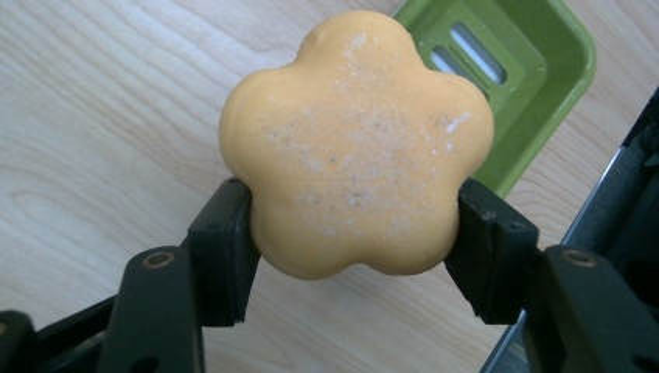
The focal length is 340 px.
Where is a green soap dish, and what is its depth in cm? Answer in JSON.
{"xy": [513, 42], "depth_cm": 18.4}
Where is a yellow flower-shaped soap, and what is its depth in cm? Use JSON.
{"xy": [355, 129], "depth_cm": 7.4}
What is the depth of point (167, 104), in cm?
15.9
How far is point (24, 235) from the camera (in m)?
0.150
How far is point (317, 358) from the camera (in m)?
0.180
